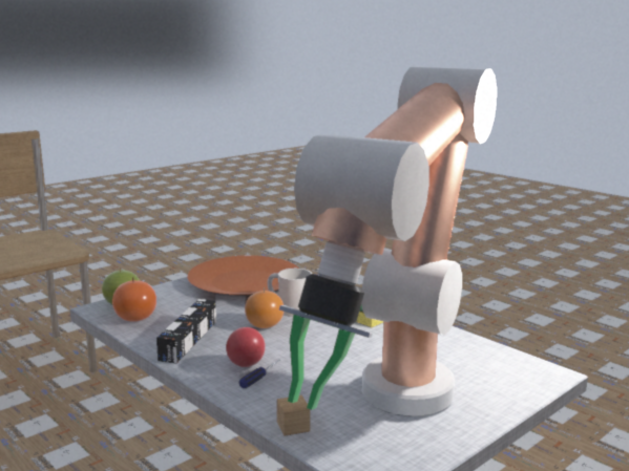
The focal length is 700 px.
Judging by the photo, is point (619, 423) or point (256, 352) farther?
point (619, 423)

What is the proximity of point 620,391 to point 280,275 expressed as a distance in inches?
64.78

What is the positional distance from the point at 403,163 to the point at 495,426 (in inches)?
18.90

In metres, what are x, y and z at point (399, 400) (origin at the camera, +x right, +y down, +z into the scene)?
(0.125, 0.242, 1.033)

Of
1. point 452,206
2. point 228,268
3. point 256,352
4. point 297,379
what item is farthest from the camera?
point 228,268

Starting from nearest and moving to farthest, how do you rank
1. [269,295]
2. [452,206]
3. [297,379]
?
[297,379]
[452,206]
[269,295]

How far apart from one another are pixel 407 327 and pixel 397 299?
5.1 centimetres

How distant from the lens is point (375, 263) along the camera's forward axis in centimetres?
104.1

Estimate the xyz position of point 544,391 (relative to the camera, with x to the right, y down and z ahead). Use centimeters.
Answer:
(36.4, 24.8, 111.5)

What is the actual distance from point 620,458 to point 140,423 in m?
1.49

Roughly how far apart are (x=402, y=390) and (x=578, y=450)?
1.36 m

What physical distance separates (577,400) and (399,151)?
1.99 meters

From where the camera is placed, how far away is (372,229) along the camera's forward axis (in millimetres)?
761

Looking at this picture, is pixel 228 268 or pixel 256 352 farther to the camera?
pixel 228 268

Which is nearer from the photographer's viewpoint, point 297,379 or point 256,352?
point 297,379

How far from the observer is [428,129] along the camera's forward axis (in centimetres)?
88.8

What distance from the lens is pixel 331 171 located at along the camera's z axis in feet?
2.49

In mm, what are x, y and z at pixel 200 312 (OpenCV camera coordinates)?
(-212, 142, 1298)

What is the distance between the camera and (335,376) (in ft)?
3.81

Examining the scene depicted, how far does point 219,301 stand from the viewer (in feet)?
4.81

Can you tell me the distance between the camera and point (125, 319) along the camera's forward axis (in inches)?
52.91

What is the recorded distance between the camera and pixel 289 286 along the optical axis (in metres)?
1.37

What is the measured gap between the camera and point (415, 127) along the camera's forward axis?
0.87 meters
